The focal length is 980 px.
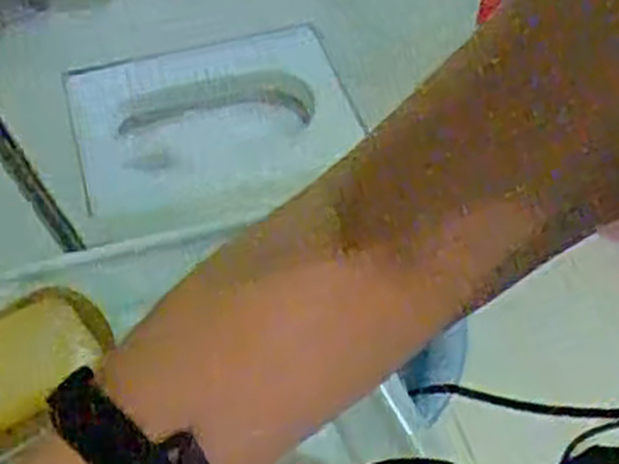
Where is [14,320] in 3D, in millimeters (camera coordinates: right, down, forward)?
(-164, 49, 535)

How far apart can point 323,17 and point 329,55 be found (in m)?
0.03

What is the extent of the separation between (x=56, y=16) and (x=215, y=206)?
18.5 cm

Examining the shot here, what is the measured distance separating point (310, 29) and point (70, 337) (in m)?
0.21

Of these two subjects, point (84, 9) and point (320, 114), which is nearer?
point (84, 9)

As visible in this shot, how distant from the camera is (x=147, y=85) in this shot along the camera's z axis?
492 millimetres

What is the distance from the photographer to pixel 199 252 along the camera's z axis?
0.60m

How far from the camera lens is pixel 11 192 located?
548 mm

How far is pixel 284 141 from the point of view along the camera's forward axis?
562 mm

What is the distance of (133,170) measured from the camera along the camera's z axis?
0.55 m

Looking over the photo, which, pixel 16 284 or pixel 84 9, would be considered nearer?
pixel 84 9

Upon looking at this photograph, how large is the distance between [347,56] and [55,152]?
166 mm

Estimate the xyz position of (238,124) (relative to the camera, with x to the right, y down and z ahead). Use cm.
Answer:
(-3.9, -6.0, 54.0)

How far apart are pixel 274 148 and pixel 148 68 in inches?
4.19

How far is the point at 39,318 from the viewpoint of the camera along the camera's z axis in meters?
0.54

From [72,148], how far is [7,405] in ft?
0.47

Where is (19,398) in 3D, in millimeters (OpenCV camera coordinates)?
(-156, 90, 521)

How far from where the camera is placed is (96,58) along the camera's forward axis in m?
0.47

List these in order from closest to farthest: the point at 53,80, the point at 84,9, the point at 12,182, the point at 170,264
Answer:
the point at 84,9, the point at 53,80, the point at 12,182, the point at 170,264

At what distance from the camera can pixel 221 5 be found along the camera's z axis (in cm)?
45.1

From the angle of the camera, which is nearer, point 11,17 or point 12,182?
point 11,17

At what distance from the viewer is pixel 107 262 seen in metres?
0.59

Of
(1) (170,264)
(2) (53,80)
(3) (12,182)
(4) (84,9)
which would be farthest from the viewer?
(1) (170,264)
